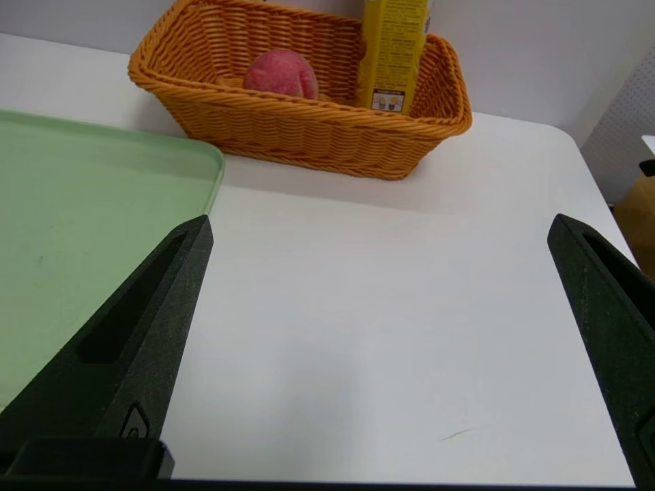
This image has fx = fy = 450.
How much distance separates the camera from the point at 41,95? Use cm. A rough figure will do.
approximately 47 centimeters
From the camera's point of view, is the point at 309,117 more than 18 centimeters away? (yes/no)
yes
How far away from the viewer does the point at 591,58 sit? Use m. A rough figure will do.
approximately 0.52 meters
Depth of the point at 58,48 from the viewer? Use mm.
approximately 541 millimeters
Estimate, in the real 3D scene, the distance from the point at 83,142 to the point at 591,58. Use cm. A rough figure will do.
approximately 57 centimeters
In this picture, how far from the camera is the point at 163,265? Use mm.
approximately 102 millimeters
